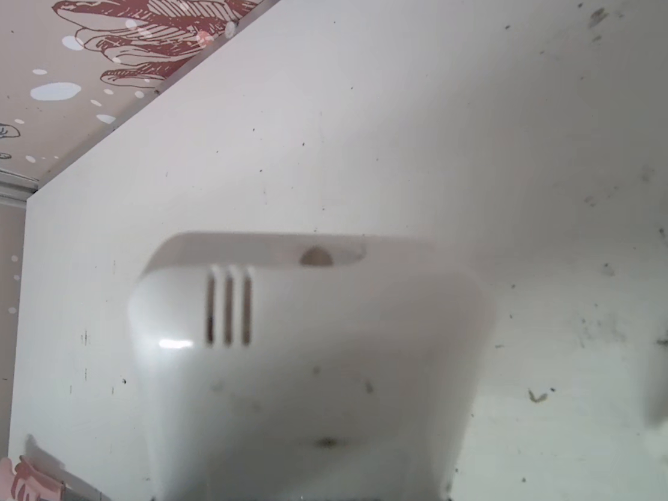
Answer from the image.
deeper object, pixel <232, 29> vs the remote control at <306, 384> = pixel <232, 29>
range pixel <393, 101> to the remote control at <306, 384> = 208 mm
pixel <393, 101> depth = 237 mm
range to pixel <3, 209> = 618 mm
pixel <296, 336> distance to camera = 53 mm
